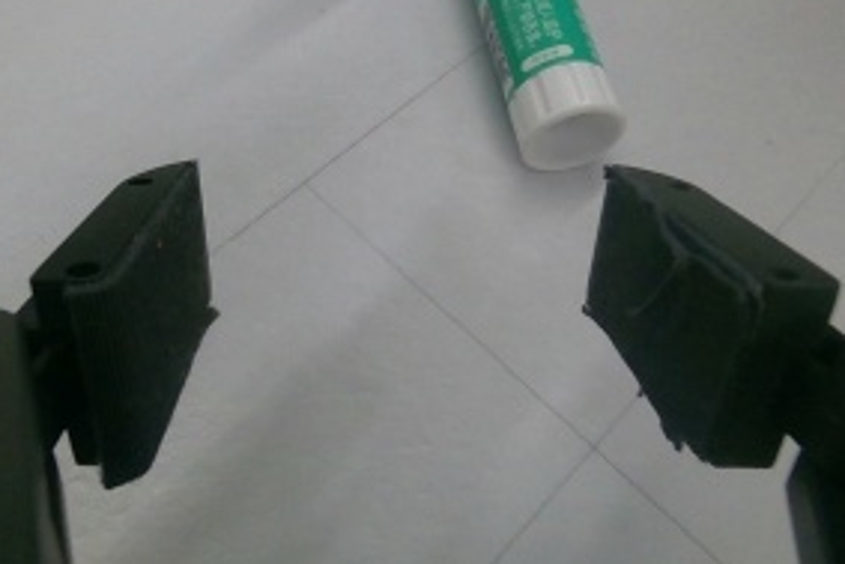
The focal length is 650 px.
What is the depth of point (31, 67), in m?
0.185
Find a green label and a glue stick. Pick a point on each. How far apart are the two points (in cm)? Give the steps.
Green label: pixel (527, 4), depth ≈ 16.3 cm
Glue stick: pixel (565, 117), depth ≈ 14.9 cm
Gap in the image plane ≈ 3.3 cm
Depth gap = 16.3 − 14.9 = 1.4 cm
Straight-line distance = √(gap in the image plane² + depth gap²) = √(3.3² + 1.4²) = 3.6 cm
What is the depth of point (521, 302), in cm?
15.3
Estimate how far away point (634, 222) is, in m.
0.098
